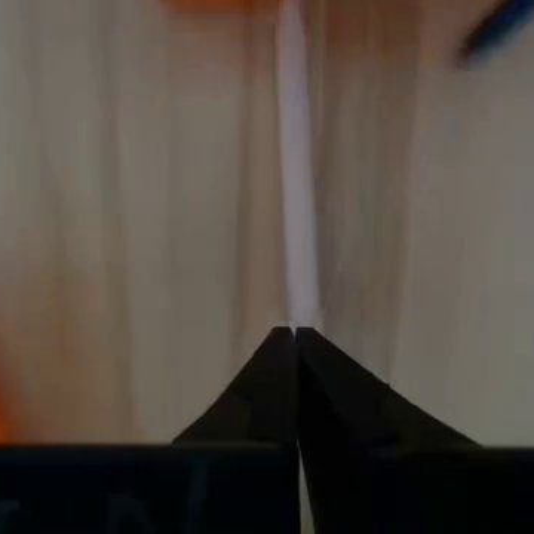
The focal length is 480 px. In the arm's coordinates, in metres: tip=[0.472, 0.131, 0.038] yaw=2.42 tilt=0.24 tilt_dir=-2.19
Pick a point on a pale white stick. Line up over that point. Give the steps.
Pale white stick: pixel (291, 34)
Where the gripper would land: (293, 317)
Error right in the picture ≈ 0.000 m
Error up in the picture ≈ 0.082 m
Picture right, in the arm's axes = (cos(yaw), sin(yaw)) = (cos(2.42), sin(2.42)) = (-0.751, 0.661)
Picture up, in the arm's axes = (-sin(yaw), cos(yaw)) = (-0.661, -0.751)
Move = error right * picture right + error up * picture up = 0.000 * (-0.751, 0.661) + 0.082 * (-0.661, -0.751) = (-0.054, -0.062) m
Goal = tip + move = (0.472, 0.131) + (-0.054, -0.062) = (0.418, 0.069) m
Distance to move = sqrt((-0.054)^2 + (-0.062)^2) = 0.082 m
Lined up to begin with (within 0.02 m)? 0.082 >= 0.02, so no
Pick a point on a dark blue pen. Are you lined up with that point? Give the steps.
Dark blue pen: pixel (506, 21)
Where the gripper would land: (293, 317)
Error right in the picture ≈ 0.061 m
Error up in the picture ≈ 0.085 m
Picture right, in the arm's axes = (cos(yaw), sin(yaw)) = (cos(2.42), sin(2.42)) = (-0.751, 0.661)
Picture up, in the arm's axes = (-sin(yaw), cos(yaw)) = (-0.661, -0.751)
Move = error right * picture right + error up * picture up = 0.061 * (-0.751, 0.661) + 0.085 * (-0.661, -0.751) = (-0.102, -0.024) m
Goal = tip + move = (0.472, 0.131) + (-0.102, -0.024) = (0.370, 0.107) m
Distance to move = sqrt((-0.102)^2 + (-0.024)^2) = 0.105 m
Lined up (within 0.02 m)? 0.105 >= 0.02, so no
